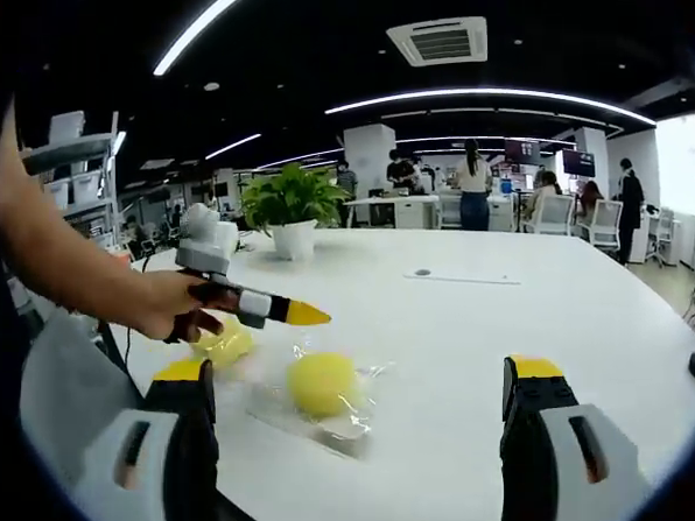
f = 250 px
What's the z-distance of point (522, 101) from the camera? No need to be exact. Roughly 3079 millimetres.
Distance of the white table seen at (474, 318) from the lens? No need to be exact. It's roughly 367 millimetres from the lens.
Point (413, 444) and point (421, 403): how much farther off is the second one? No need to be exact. 49 millimetres.
